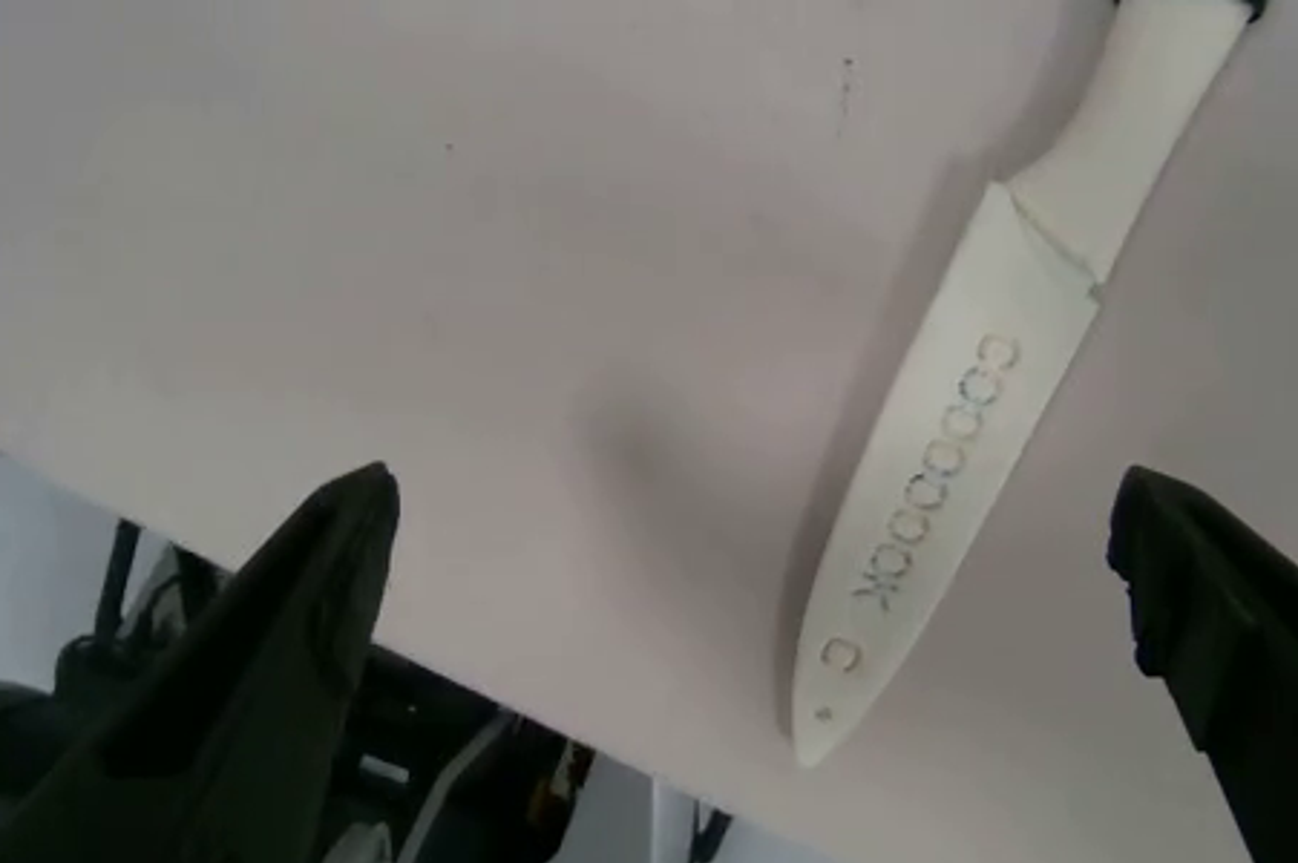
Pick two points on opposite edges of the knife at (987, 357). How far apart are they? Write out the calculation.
Actual size ≈ 2.6 cm
Opposite edges: (922, 322), (1051, 392)
Apparent size = √((1051 - 922)² + (392 - 322)²) = 147 px
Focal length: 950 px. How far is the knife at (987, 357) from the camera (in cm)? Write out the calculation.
Distance from the camera = focal length × actual size / apparent size = 950 × 2.6 / 147 = 16.8 cm
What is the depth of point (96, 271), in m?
0.182
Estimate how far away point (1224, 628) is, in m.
0.096
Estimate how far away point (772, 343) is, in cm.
17.1
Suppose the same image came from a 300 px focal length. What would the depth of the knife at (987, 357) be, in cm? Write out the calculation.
Distance from the camera = focal length × actual size / apparent size = 300 × 2.6 / 147 = 5.3 cm
